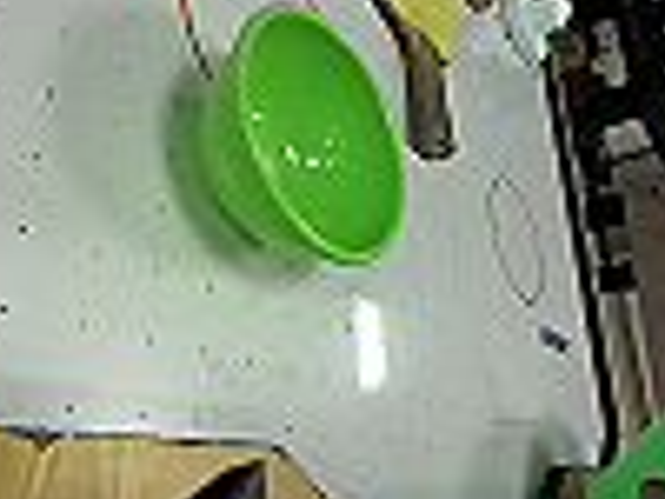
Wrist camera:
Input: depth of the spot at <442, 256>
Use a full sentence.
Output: The camera is separated from the spot at <442, 256> by 437 mm.
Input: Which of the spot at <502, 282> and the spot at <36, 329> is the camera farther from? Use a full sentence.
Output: Of the pair the spot at <502, 282> and the spot at <36, 329>, the one farther out is the spot at <502, 282>.
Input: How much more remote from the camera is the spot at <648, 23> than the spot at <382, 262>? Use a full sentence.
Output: Compared with the spot at <382, 262>, the spot at <648, 23> is farther from the lens by 1627 mm.
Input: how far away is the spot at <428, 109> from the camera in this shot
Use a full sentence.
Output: As far as I can tell, the spot at <428, 109> is 429 mm from the camera.
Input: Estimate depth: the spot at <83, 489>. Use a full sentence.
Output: Along the camera's viewing axis, the spot at <83, 489> is 175 mm out.
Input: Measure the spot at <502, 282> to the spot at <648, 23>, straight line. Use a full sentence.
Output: Taking depth into account, the spot at <502, 282> and the spot at <648, 23> are 1919 mm apart.
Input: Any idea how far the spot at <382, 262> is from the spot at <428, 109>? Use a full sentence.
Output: The distance of the spot at <382, 262> from the spot at <428, 109> is about 130 mm.
